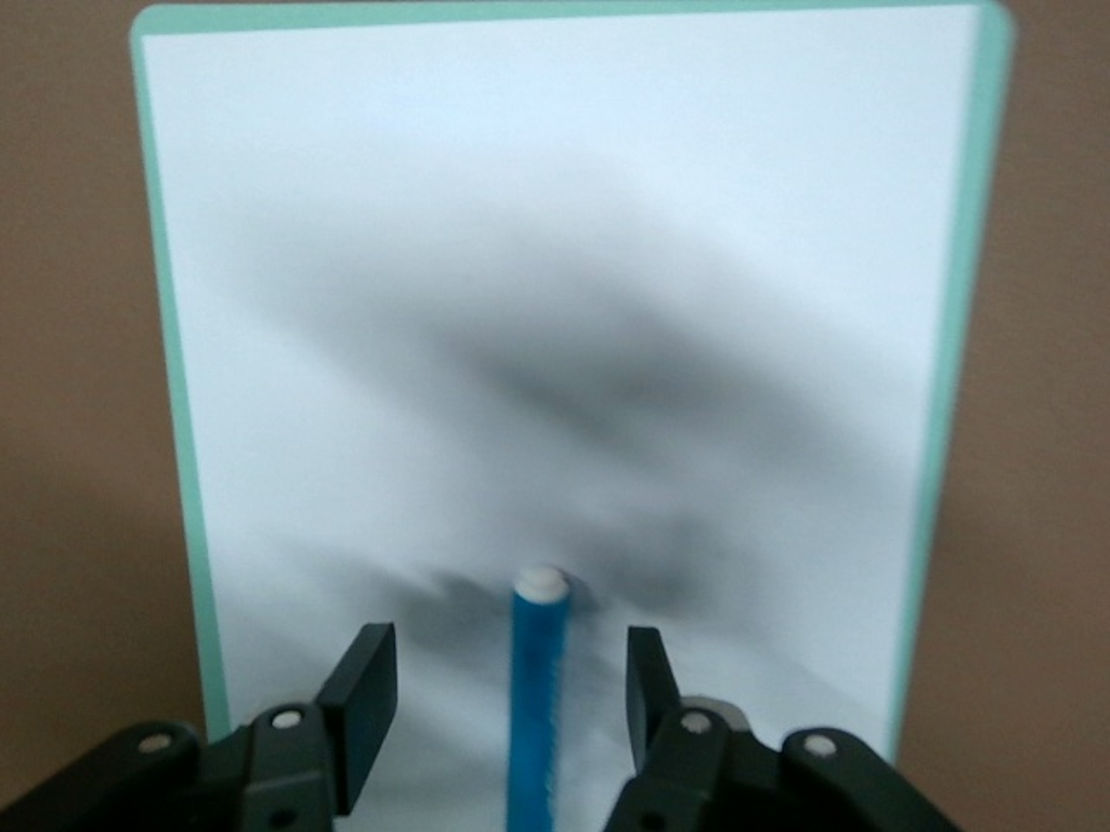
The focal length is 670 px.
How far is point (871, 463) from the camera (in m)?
0.184
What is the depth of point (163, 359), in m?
0.198
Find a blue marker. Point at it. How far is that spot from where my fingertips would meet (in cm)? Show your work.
Where the fingertips would meet: pixel (515, 663), depth ≈ 16.4 cm
Blue marker: pixel (541, 590), depth ≈ 19.5 cm
Forward = object depth − fingertip depth = 19.5 − 16.4 = 3.1 cm
Right of the fingertips ≈ 0.6 cm
Down from the fingertips ≈ -1.0 cm
Distance = √(forward² + right² + down²) = √(3.1² + 0.6² + (-1.0)²) = 3.3 cm
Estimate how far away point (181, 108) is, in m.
0.182
